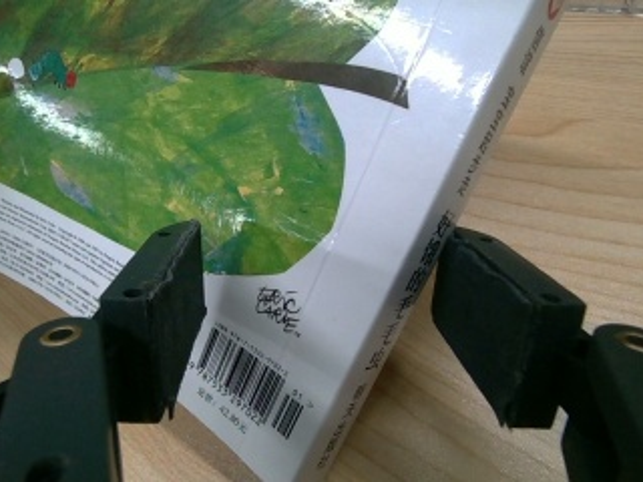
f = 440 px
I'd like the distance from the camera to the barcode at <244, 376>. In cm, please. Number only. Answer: 9.5
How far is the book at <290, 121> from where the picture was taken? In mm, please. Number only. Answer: 88
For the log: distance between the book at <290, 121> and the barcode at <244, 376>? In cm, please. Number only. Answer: 5.5
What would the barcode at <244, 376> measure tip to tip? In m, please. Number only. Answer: 0.020
